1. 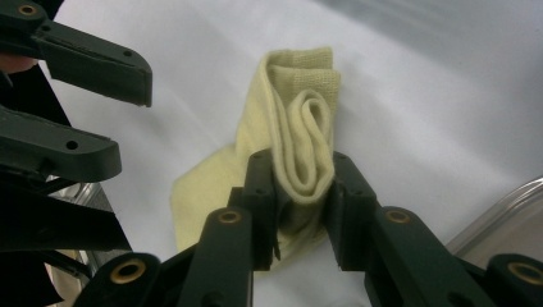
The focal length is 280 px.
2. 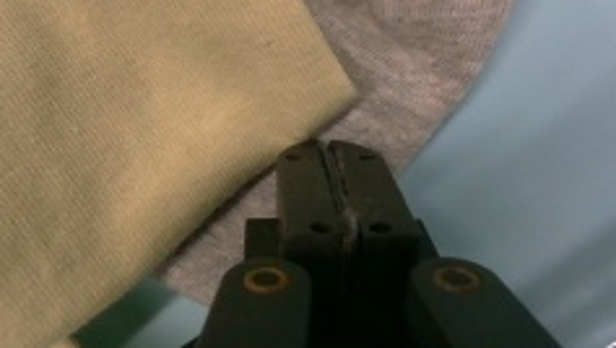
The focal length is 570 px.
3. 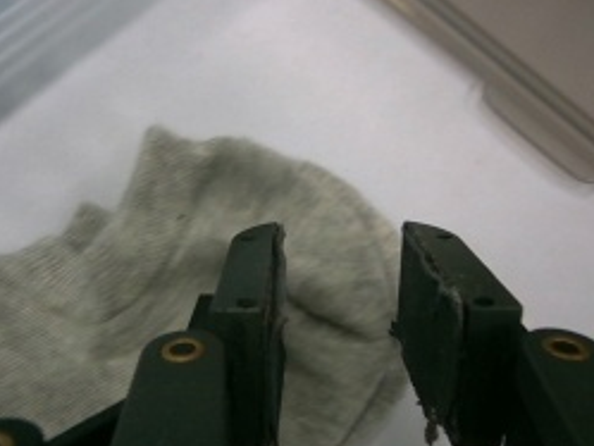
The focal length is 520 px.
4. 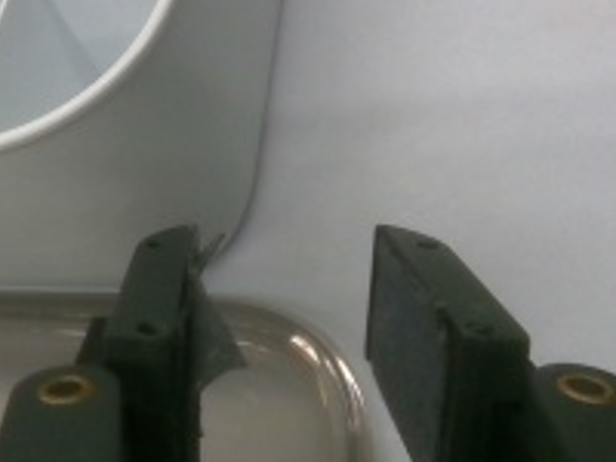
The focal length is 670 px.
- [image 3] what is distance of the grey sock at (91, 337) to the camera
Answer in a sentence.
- Looking through the camera, the grey sock at (91, 337) is about 10.0 cm away.
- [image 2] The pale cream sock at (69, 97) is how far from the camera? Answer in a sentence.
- From the lens, the pale cream sock at (69, 97) is about 8.8 cm away.
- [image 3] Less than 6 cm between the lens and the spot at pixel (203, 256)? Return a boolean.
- false
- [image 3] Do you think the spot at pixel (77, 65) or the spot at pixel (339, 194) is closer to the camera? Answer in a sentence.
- In the depth comparison of the spot at pixel (77, 65) and the spot at pixel (339, 194), the closer one is the spot at pixel (339, 194).
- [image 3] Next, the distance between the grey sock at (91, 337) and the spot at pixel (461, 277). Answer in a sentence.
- Between the grey sock at (91, 337) and the spot at pixel (461, 277), the distance is 6.9 cm.
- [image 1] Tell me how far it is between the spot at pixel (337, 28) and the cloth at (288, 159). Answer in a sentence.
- The actual distance between the spot at pixel (337, 28) and the cloth at (288, 159) is close to 7.8 cm.
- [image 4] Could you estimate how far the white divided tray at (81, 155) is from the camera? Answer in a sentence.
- The white divided tray at (81, 155) sits 12.0 cm from the camera.
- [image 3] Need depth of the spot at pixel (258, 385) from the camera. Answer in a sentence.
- The spot at pixel (258, 385) lies at roughly 6.9 cm from the camera.
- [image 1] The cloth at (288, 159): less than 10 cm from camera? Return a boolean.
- true
